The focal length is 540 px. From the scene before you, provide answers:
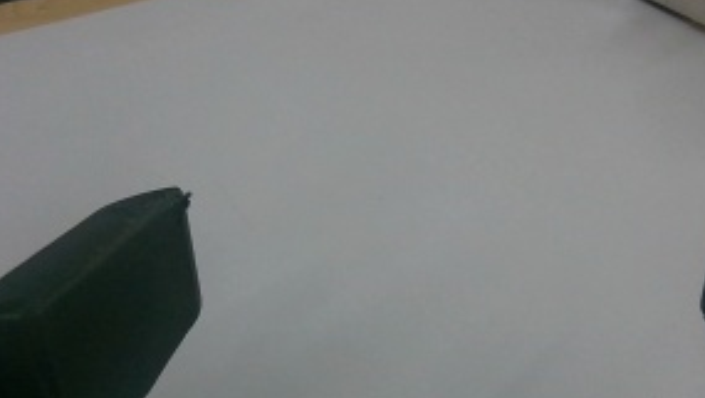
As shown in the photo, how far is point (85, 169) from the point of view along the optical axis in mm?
247

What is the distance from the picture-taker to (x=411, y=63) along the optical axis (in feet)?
1.044

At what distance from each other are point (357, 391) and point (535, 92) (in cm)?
20.8

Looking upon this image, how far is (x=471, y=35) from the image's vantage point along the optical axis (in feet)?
1.131

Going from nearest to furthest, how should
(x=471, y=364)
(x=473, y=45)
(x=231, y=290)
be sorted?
(x=471, y=364) → (x=231, y=290) → (x=473, y=45)

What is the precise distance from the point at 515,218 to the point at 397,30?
16.6cm

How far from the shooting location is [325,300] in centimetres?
20.0

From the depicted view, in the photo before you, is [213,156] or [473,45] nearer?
[213,156]

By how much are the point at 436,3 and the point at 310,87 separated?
13.3 cm

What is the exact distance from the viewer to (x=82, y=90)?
28.7 cm

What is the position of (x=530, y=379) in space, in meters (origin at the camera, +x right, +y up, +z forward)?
(0.062, -0.063, 0.178)

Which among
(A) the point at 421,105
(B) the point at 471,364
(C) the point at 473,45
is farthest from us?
(C) the point at 473,45

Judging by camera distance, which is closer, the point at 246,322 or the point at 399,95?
the point at 246,322

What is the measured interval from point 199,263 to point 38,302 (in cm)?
15.5

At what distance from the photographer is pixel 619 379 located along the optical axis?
178 mm

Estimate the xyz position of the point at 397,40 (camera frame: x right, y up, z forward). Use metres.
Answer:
(0.028, 0.097, 0.335)

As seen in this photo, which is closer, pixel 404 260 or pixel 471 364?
pixel 471 364

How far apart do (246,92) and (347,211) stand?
0.099 m

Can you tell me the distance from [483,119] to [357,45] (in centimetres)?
9.5

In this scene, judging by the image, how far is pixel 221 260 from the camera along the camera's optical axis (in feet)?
0.698

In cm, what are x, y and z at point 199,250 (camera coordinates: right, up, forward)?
(-5.9, -2.1, 21.6)

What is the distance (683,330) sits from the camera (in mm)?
192

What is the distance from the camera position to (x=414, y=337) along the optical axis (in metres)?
0.189
